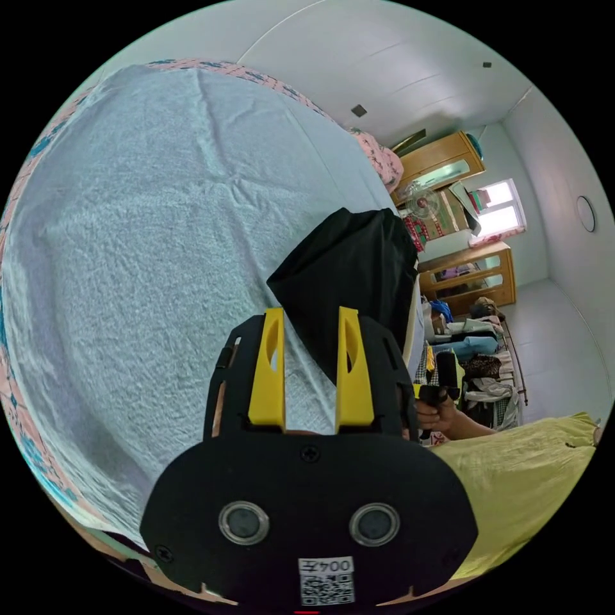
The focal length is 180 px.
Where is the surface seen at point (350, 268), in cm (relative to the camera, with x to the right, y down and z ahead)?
(7.4, -8.4, 32.5)

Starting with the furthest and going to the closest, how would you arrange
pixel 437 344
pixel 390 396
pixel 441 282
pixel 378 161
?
pixel 441 282, pixel 437 344, pixel 378 161, pixel 390 396

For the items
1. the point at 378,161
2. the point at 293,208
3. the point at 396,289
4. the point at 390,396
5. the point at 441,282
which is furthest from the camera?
the point at 441,282

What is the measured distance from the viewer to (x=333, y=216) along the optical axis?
32.1cm

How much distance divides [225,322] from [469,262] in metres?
3.506

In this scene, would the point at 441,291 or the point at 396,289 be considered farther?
the point at 441,291

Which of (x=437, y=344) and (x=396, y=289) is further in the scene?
(x=437, y=344)

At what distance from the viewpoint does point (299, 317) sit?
0.226m

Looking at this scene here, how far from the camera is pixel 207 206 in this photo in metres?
0.175

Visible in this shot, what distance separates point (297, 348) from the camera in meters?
0.233

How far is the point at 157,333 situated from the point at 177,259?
0.076 m

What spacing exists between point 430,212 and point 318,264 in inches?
100.70

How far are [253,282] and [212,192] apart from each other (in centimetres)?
13.4

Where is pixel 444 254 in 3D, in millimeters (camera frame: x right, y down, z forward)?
(2519, -1131, 2751)

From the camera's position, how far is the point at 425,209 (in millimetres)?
1852

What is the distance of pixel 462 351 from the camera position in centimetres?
153.5

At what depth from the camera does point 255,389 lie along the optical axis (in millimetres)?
71

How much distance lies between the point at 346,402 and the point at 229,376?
53 mm

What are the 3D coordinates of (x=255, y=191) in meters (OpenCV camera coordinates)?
(-0.082, -0.182, 0.227)

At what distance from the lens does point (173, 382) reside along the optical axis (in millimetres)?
128

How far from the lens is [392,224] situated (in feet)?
1.700

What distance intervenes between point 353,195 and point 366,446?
57.4 centimetres

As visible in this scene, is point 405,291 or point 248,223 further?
point 405,291
